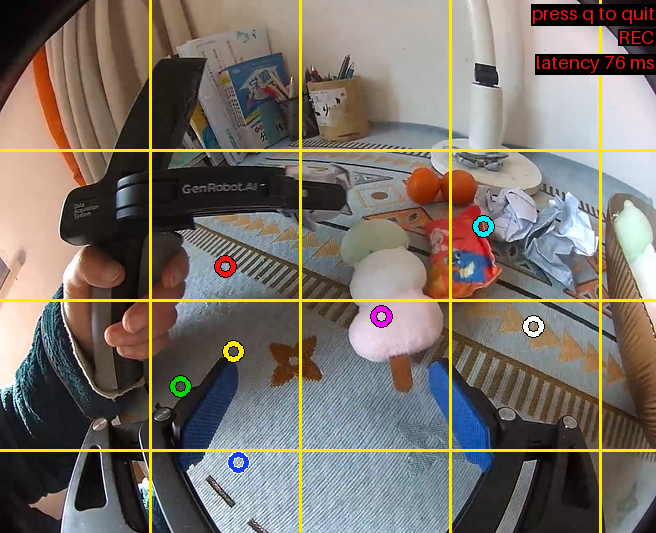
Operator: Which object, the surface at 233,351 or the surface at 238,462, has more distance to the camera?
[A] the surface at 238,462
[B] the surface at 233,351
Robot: [B]
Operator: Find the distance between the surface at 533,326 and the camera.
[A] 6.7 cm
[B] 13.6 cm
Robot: [B]
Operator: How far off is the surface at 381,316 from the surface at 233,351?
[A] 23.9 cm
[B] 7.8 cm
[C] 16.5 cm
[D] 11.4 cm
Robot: [D]
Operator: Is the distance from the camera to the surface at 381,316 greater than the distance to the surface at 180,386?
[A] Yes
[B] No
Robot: [B]
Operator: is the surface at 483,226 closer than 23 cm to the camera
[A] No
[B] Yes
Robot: [B]
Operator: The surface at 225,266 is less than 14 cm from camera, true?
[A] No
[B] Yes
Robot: [A]
